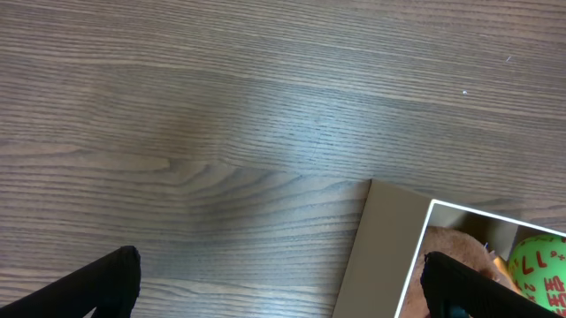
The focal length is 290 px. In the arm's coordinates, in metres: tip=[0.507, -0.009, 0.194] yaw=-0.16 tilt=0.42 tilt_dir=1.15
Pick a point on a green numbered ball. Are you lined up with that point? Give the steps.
Green numbered ball: at (537, 260)
Spot straight below the gripper: (260, 182)
Gap right in the image ~ 0.218 m
Gap up in the image ~ -0.051 m
Image right, in the arm's axes = (cos(yaw), sin(yaw)) = (cos(-0.16), sin(-0.16)) = (0.987, -0.159)
Image up, in the arm's axes = (-sin(yaw), cos(yaw)) = (0.159, 0.987)
Move = gap right * image right + gap up * image up = 0.218 * (0.987, -0.159) + (-0.051) * (0.159, 0.987) = (0.207, -0.085) m
New position = tip + move = (0.507, -0.009) + (0.207, -0.085) = (0.714, -0.094) m
Length of the move = sqrt(0.207**2 + (-0.085)**2) = 0.224 m
Lined up (within 0.02 m)? 0.224 >= 0.02, so no
